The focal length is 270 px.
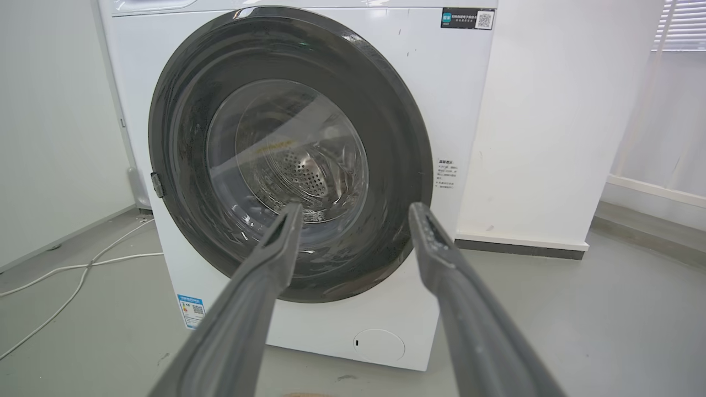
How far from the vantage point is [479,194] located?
1074 millimetres

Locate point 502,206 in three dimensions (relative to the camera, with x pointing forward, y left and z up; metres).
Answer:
(1.074, -0.607, -0.046)

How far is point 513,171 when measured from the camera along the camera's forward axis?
101.7 cm

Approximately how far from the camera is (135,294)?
2.907ft

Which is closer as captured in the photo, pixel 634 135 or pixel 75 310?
pixel 75 310

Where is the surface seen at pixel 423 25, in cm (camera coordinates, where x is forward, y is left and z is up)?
(38.0, -10.4, 23.9)

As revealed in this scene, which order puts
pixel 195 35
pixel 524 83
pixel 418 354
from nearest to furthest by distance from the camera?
pixel 195 35, pixel 418 354, pixel 524 83

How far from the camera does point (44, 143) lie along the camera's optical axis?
3.122 ft

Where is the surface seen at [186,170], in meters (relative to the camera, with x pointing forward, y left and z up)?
(0.507, 0.306, 0.047)

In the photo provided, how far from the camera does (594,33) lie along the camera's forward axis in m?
0.815

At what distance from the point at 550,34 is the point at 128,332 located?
1560 millimetres

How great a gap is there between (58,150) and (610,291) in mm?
2098

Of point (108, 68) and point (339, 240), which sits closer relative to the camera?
point (339, 240)

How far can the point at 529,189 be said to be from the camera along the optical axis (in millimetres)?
1031

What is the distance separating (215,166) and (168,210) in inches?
5.17

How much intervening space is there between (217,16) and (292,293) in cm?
48.9

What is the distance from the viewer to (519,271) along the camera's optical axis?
102.8cm

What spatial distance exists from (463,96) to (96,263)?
139.2 centimetres

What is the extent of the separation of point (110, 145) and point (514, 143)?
170.1 centimetres

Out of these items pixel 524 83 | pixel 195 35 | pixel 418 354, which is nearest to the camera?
pixel 195 35

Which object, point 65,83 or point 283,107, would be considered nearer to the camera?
point 283,107

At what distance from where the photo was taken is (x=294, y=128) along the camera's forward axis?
48.9 centimetres

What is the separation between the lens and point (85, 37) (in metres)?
1.035
